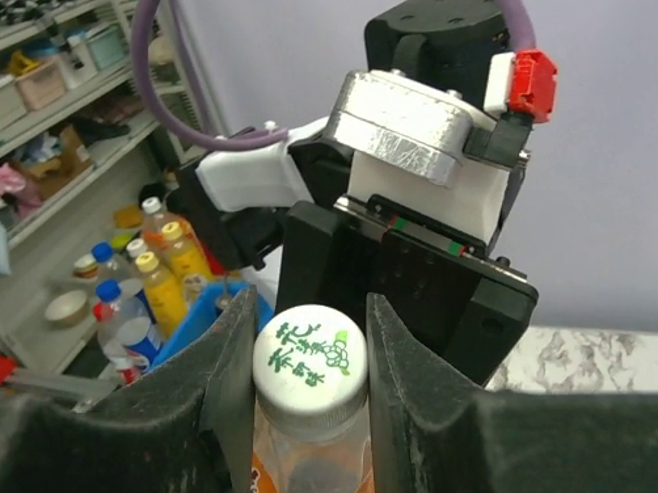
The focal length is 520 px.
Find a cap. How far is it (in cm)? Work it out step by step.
Location: (308, 355)
Edges: (310, 306), (310, 439)
Apparent size = 439 - 306 = 133 px
Physical size ≈ 3.1 cm
Distance = focal length · physical size / apparent size = 520 · 3.1 / 133 = 12.1 cm
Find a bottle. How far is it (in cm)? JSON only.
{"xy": [134, 331], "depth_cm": 77.0}
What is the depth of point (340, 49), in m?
0.65
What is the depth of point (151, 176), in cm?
292.6
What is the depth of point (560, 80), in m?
0.59
